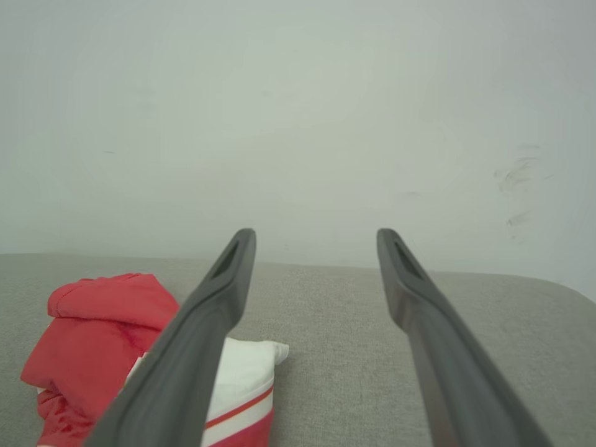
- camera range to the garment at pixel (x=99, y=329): 11.6 inches
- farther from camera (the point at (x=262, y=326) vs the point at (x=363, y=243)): The point at (x=363, y=243)
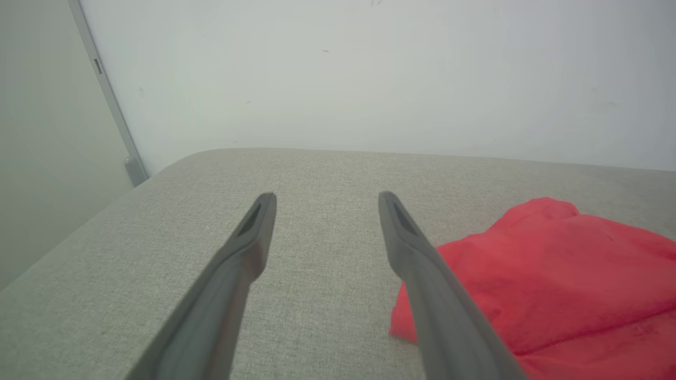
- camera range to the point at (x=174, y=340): 2.1 inches
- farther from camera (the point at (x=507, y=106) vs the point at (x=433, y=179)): The point at (x=507, y=106)
